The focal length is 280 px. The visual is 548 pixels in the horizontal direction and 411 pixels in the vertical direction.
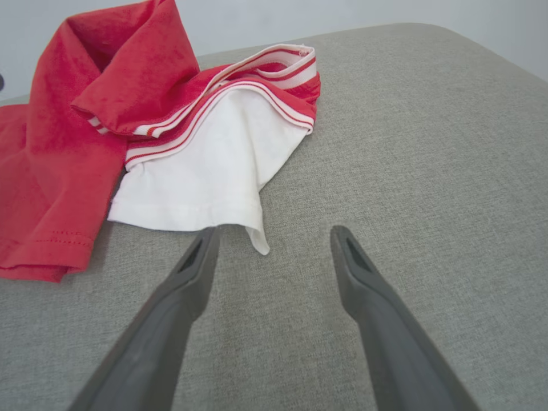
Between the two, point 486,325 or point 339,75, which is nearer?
point 486,325

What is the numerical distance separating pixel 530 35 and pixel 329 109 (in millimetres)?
689

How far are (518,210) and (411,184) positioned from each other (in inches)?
2.50

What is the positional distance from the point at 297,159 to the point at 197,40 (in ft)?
1.416

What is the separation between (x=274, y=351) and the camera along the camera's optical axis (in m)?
0.133

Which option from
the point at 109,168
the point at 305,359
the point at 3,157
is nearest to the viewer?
the point at 305,359

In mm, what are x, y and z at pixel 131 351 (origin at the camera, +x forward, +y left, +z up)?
(60, 30, -31)

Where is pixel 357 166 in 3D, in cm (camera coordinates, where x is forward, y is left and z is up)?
(19.0, -5.7, 2.6)

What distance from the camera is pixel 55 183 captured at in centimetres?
18.0

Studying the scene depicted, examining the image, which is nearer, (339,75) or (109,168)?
(109,168)

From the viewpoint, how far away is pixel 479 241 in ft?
0.502

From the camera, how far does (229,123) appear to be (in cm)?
17.9

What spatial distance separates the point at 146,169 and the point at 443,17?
2.104ft

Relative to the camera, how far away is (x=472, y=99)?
9.25 inches

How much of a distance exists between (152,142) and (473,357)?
0.225 metres

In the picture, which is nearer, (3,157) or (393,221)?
(393,221)

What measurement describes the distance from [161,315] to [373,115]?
0.702 ft

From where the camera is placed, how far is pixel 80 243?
0.157 meters

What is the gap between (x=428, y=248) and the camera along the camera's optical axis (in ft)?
0.504

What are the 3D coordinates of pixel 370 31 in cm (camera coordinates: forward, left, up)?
(37.8, -13.3, 24.1)

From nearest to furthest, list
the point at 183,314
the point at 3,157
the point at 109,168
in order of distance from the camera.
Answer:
the point at 183,314, the point at 109,168, the point at 3,157

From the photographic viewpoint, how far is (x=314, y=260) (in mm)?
155

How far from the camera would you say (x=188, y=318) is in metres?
0.079
